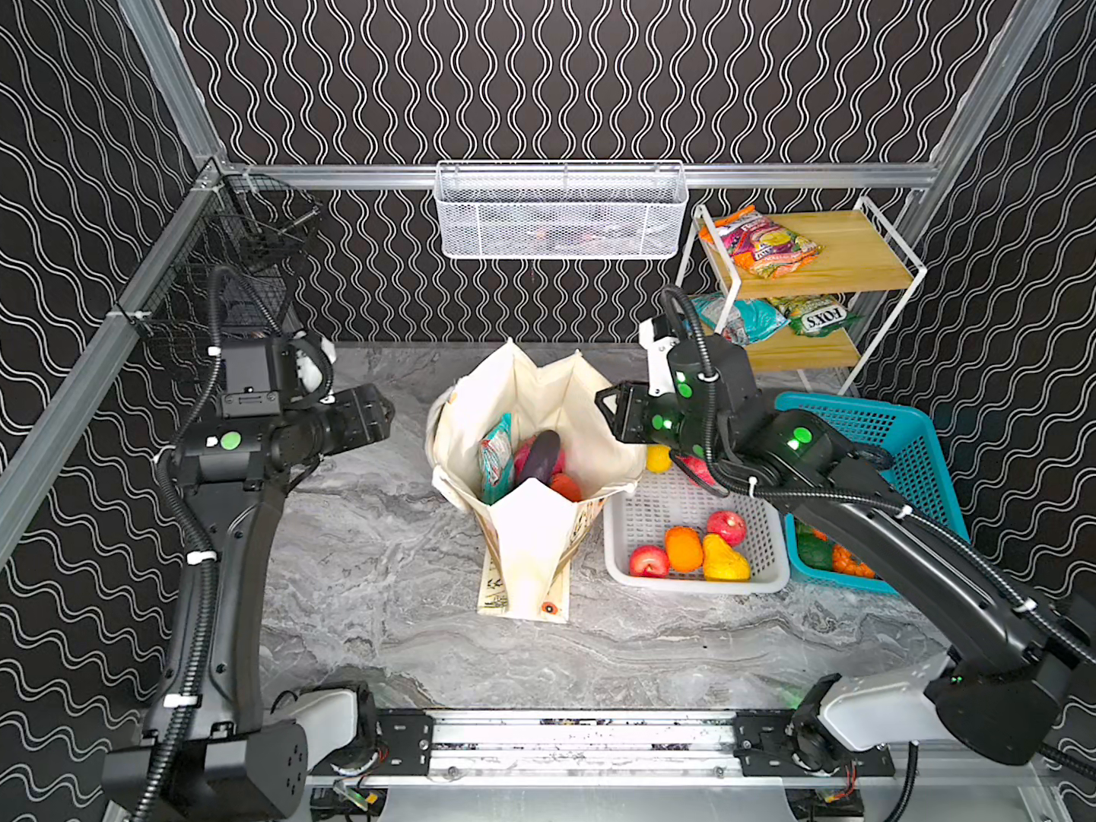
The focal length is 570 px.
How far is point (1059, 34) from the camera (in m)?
0.749
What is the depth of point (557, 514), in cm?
68.4
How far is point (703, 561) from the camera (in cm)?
88.1
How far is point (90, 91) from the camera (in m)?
0.691
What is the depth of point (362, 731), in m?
0.672
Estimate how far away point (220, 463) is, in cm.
45.5
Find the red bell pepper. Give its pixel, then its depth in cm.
(559, 483), 89.3 cm
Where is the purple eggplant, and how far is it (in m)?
(546, 446), 0.932 m
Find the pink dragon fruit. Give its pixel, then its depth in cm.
(522, 451), 96.6 cm
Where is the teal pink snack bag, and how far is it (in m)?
(497, 450), 0.876 m
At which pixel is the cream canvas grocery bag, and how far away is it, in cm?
(525, 539), 70.5 cm
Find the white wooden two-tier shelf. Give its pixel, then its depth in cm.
(805, 287), 86.1 cm
